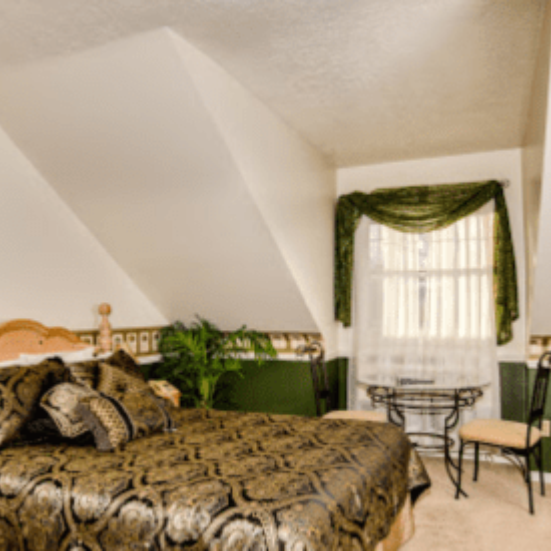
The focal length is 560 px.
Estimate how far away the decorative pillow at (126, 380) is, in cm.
310.0
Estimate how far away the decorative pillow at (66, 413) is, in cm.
272.1
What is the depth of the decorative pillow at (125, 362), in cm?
353.5
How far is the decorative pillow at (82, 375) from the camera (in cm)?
311.7
